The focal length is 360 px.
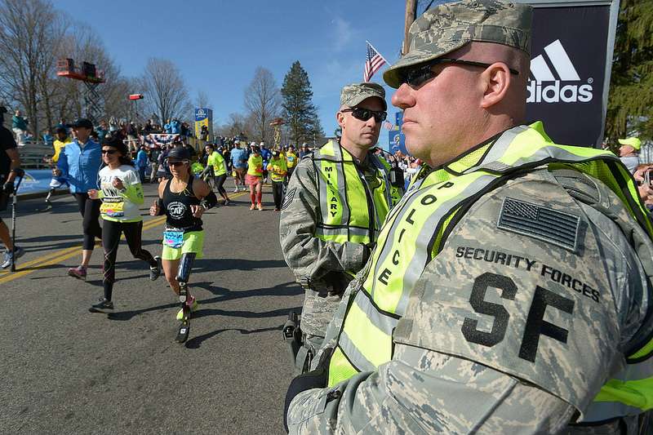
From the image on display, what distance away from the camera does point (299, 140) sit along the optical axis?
65250 mm

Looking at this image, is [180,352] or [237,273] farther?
[237,273]

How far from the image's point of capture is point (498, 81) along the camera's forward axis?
101 centimetres

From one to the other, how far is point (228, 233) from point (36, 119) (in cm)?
3275

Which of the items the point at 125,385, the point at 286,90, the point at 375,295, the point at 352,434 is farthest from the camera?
the point at 286,90

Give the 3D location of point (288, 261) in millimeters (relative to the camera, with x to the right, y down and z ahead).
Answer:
(-229, 266, 2199)

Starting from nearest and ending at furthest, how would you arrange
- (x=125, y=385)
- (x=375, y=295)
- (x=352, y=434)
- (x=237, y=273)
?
(x=352, y=434)
(x=375, y=295)
(x=125, y=385)
(x=237, y=273)

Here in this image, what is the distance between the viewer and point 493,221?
0.72m

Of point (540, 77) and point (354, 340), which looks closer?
point (354, 340)

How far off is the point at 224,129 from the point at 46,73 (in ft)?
144

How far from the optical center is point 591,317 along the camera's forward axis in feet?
2.10

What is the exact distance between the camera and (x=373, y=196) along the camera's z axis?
2.49 metres

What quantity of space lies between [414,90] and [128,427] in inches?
109

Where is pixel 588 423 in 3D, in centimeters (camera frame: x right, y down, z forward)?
(55, 44, 77)

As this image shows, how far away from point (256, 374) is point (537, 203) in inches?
115

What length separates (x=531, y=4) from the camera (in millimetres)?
3111

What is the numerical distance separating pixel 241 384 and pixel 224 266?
332cm

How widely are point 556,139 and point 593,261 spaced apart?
3308 mm

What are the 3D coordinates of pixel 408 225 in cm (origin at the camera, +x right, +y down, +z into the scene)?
(20, 2, 90)

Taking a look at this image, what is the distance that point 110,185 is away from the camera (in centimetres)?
469

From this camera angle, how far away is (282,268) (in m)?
6.08

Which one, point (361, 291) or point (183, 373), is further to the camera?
point (183, 373)

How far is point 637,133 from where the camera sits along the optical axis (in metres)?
10.0
